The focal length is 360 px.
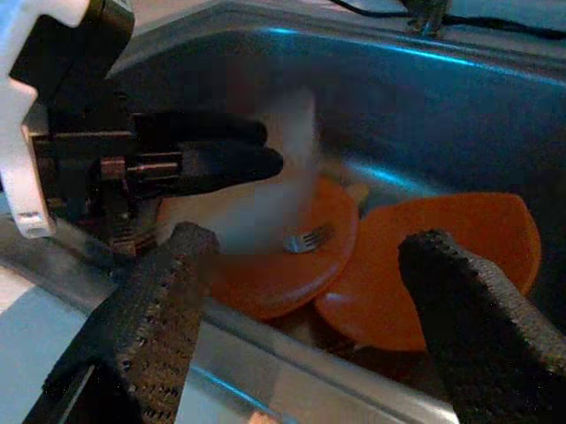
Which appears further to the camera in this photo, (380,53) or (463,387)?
(380,53)

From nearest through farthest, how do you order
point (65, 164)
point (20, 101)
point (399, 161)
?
point (20, 101), point (65, 164), point (399, 161)

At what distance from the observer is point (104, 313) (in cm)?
6.3

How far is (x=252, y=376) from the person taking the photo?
0.125 metres

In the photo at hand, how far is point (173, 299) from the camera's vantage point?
0.230 feet

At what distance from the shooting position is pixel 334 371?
125mm

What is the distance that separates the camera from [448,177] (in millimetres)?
415

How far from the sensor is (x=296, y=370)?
0.126m

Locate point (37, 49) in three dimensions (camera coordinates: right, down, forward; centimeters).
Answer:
(-6.2, -4.1, 9.1)

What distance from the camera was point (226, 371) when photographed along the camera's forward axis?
0.126 m

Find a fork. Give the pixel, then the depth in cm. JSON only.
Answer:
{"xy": [305, 239], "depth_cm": 37.9}

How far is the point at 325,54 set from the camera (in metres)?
0.407

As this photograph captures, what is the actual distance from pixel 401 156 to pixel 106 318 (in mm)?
423

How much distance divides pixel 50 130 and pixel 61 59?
0.113ft

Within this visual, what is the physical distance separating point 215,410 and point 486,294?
102 millimetres

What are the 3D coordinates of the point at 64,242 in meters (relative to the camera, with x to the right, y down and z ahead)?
(-0.104, 0.016, 0.171)

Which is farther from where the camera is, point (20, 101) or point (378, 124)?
point (378, 124)

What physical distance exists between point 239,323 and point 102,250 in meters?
0.076
